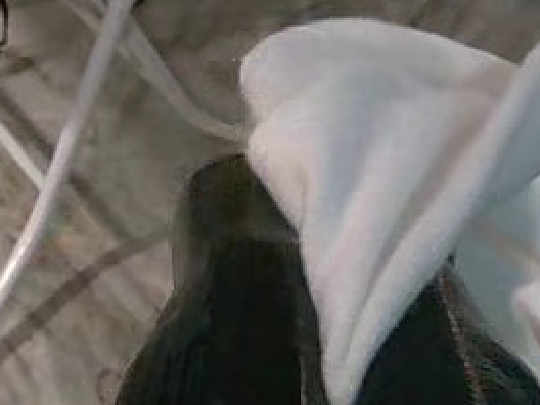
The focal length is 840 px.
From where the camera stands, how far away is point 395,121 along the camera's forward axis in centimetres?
7.7

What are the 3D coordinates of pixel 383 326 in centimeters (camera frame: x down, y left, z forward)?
(0.9, -0.8, 6.3)

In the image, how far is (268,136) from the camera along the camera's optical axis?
0.08 metres

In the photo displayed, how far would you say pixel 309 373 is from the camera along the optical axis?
6.1cm

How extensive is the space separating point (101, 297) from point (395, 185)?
980mm

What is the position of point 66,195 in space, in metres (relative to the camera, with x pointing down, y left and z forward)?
(-0.010, 0.276, 1.121)

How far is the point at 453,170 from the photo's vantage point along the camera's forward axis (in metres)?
0.07

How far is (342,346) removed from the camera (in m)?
0.06

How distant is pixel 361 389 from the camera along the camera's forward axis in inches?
2.42

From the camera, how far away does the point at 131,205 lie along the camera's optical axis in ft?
3.67

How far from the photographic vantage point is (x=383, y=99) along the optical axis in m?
0.08

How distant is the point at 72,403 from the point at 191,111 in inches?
15.23

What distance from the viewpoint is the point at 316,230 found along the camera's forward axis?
2.67 inches

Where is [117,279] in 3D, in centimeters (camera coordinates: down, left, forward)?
(9.5, 19.0, 103.9)
